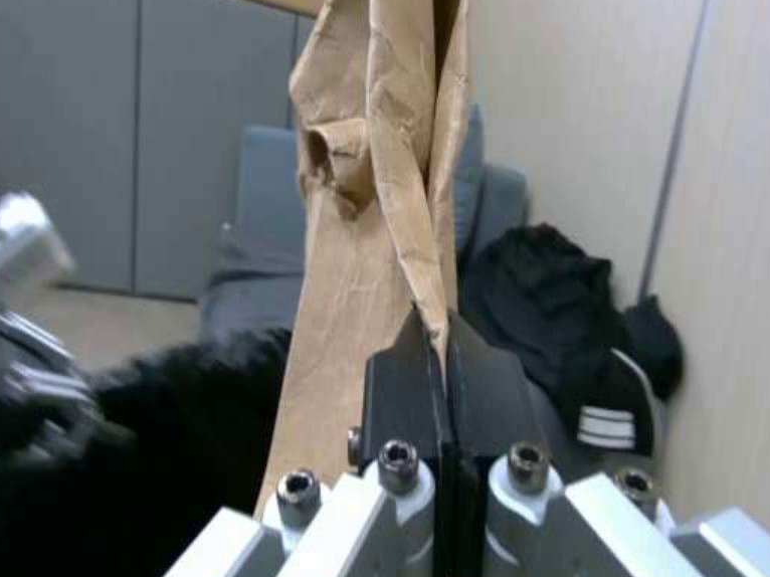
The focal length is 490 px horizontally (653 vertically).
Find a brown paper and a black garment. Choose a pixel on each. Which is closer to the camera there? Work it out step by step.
Brown paper: at (381, 114), depth ≈ 14.7 cm
Black garment: at (535, 295), depth ≈ 96.4 cm
Comparison: 14.7 < 96.4
Closer to the camera: brown paper
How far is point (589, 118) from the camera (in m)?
1.081
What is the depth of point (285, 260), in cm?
117.8
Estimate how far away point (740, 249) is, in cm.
74.7
